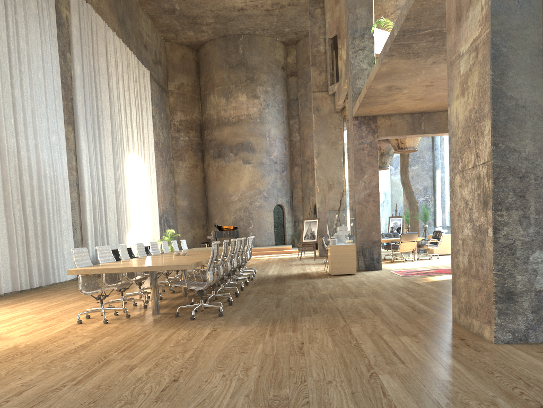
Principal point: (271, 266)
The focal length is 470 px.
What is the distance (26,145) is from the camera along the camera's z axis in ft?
36.4

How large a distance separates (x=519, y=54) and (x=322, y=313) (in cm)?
359

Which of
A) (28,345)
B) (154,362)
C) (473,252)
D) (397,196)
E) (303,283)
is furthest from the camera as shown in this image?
(397,196)

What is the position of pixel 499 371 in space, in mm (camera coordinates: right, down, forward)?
(1680, 769, 3437)

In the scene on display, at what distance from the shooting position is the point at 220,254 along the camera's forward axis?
8.31 metres

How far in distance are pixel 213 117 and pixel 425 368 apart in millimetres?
24042

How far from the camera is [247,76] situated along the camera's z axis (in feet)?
81.2

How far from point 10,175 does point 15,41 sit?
3180 millimetres

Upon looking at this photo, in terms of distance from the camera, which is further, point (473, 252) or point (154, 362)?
point (473, 252)

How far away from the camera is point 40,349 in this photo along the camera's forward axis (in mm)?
4896

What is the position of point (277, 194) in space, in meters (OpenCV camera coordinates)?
(0.31, -3.99, 25.71)

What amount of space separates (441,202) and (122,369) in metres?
28.1

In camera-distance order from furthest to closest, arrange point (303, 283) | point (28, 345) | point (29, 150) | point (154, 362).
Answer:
point (29, 150)
point (303, 283)
point (28, 345)
point (154, 362)

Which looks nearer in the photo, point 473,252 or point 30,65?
point 473,252

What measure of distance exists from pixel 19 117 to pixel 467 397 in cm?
1145

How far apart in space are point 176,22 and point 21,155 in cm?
1533

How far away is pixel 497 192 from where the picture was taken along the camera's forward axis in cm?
410

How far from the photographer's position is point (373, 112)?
11219 millimetres

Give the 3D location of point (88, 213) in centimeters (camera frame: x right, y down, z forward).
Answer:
(-560, -164, 1423)

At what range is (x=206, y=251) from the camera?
10.0 m

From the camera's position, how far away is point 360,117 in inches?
456

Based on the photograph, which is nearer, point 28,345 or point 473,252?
point 473,252

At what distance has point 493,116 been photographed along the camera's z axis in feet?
13.3
